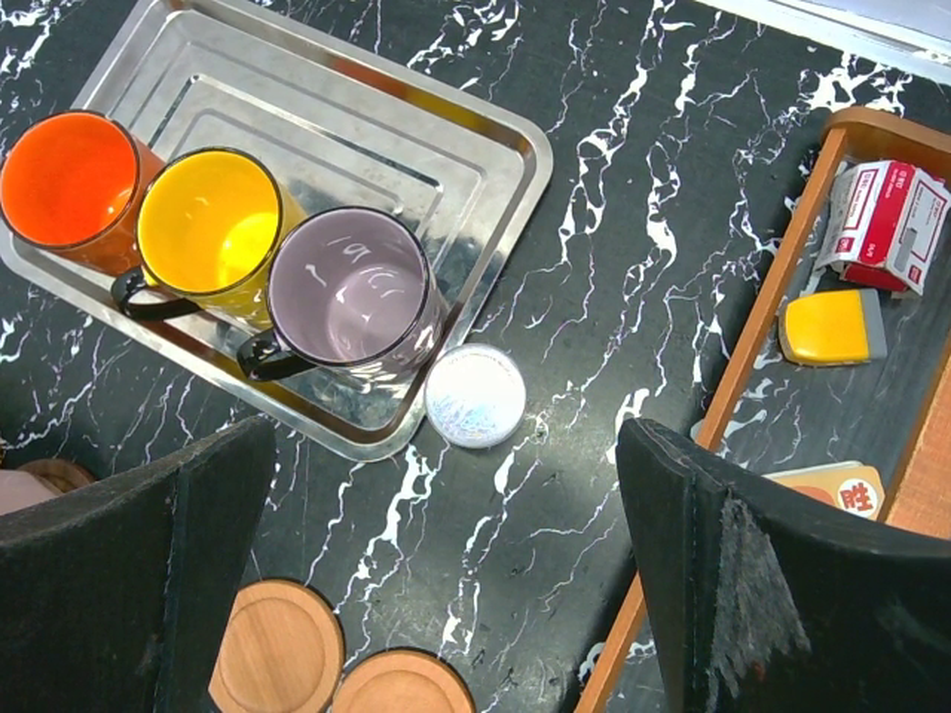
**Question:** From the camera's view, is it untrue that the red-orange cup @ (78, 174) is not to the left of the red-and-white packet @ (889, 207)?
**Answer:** Yes

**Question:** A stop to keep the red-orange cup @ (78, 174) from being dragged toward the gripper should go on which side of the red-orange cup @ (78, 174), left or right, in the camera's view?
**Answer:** Right

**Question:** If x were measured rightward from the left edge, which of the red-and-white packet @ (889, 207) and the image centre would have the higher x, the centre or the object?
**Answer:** The object

